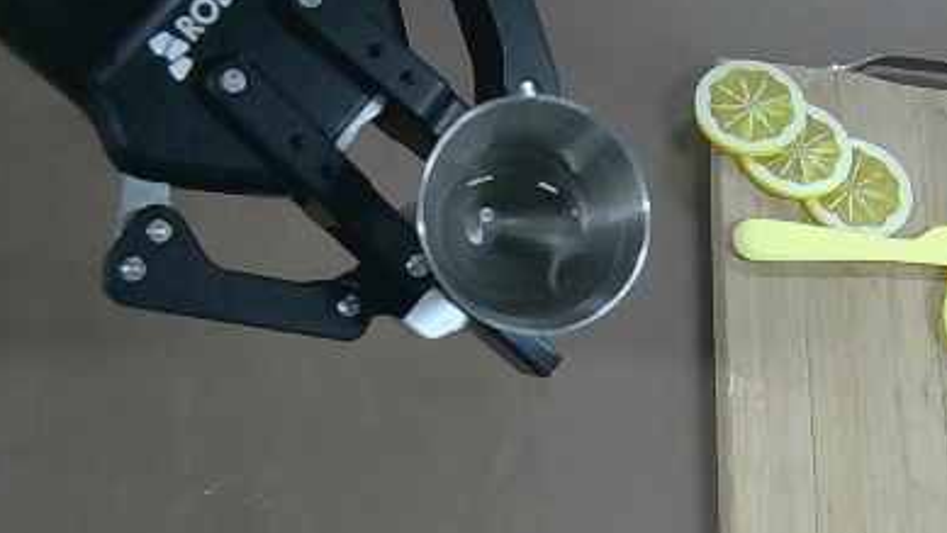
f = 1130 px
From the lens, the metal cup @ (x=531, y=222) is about 26.1 cm away.
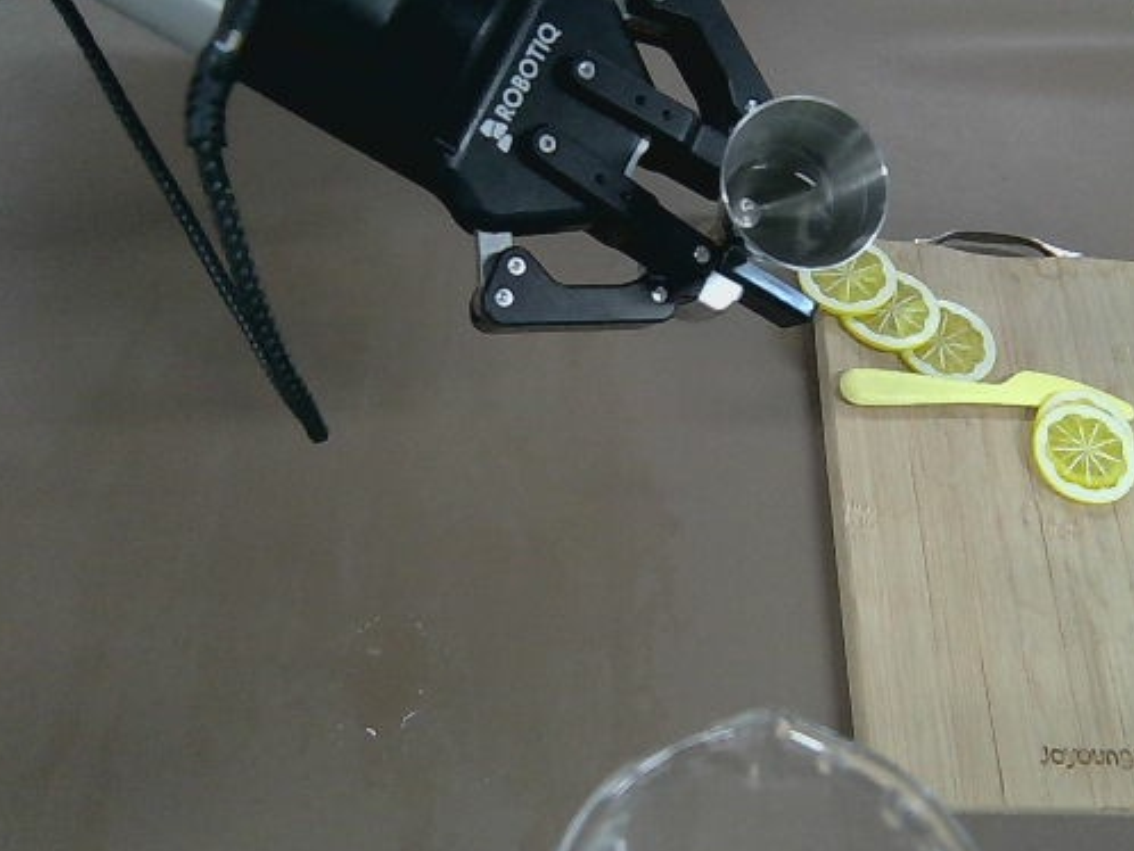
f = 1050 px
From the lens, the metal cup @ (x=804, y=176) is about 32.8 cm away.
